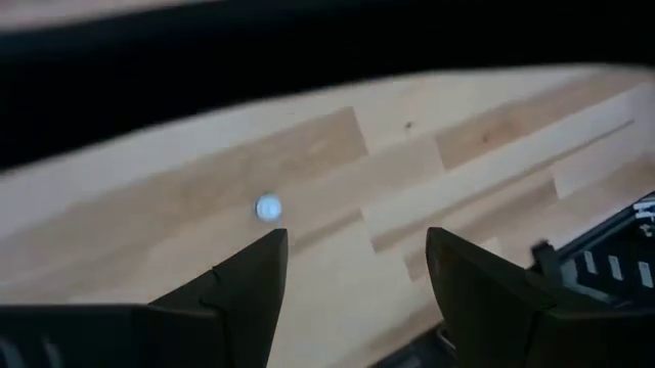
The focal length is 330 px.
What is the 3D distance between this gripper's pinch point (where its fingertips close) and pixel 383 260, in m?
0.215

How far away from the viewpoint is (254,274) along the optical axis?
74 mm

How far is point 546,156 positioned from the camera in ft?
1.240

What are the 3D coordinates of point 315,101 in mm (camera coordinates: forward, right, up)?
(289, -13, 75)

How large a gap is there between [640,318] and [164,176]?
10.68 inches

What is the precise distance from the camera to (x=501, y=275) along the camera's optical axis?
7.1 centimetres

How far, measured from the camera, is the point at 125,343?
0.118 feet

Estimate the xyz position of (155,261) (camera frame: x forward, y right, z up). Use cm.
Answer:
(25.3, -13.4, -5.7)

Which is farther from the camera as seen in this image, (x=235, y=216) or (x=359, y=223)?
(x=359, y=223)

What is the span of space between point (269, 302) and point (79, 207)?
22.4 centimetres

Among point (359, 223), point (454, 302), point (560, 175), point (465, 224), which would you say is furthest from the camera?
point (560, 175)

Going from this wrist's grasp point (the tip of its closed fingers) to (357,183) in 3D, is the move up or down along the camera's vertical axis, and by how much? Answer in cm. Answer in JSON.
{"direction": "up", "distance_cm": 2.2}

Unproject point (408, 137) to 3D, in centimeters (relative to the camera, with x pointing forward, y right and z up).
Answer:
(32.0, 7.6, 4.8)

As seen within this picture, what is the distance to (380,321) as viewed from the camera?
31.5cm

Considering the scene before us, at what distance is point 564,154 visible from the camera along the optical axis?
38.7 cm

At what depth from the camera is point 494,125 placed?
0.353m

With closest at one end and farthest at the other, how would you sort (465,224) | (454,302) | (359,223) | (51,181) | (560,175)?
1. (454,302)
2. (51,181)
3. (359,223)
4. (465,224)
5. (560,175)

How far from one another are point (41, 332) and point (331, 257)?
0.269 m

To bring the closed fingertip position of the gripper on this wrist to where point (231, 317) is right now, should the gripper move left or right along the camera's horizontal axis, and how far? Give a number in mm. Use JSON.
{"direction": "left", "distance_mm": 29}

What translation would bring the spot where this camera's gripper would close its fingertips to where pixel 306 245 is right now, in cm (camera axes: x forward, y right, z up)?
(18.1, -3.1, -3.2)

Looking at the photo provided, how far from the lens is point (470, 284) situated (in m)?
0.078

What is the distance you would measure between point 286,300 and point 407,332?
0.129 metres

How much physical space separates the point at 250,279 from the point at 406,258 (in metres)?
0.272

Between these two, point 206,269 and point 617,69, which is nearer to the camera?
point 206,269

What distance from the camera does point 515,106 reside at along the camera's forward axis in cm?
36.1

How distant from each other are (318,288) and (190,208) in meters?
0.129
